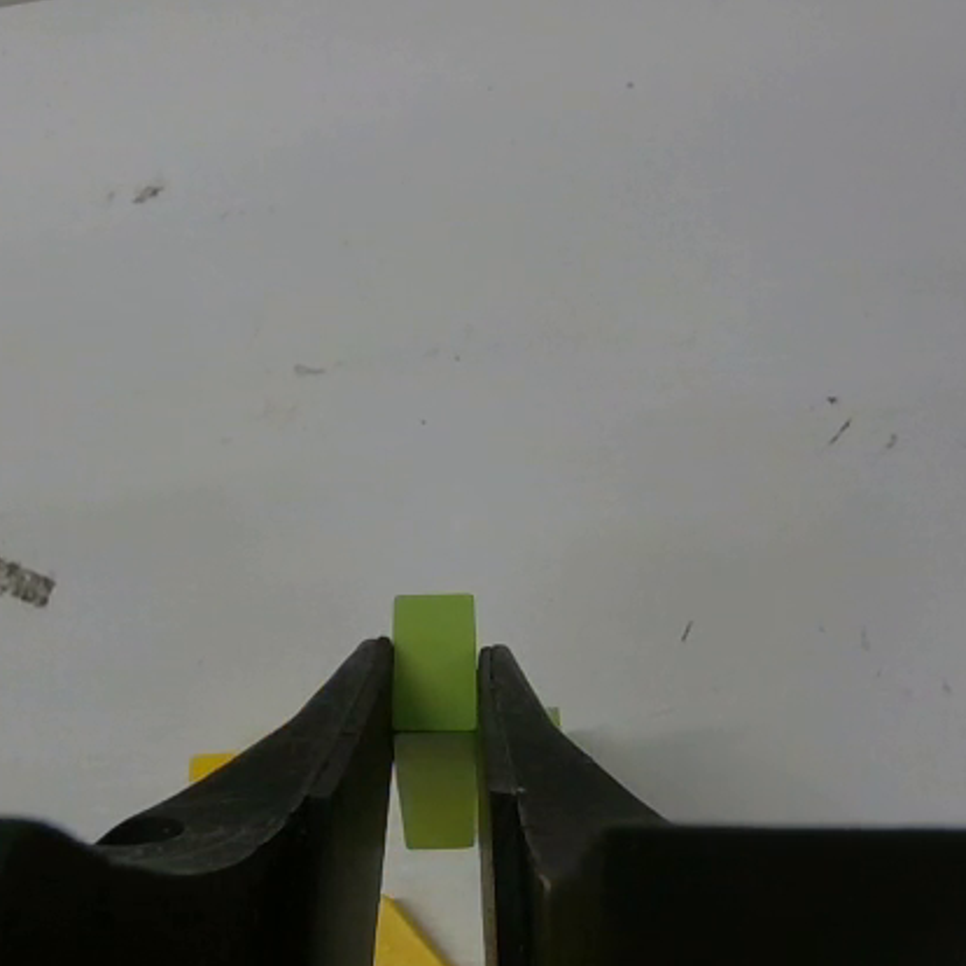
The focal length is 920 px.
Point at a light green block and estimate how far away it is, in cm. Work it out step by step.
Position in the image: (432, 626)
Edge pixels: (395, 663), (474, 663)
Apparent size = 474 − 395 = 79 px
Real size ≈ 1.2 cm
Distance = focal length × real size / apparent size = 920 × 1.2 / 79 = 14.0 cm
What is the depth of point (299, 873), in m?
0.070
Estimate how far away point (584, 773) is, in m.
0.092
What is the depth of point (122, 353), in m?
0.322
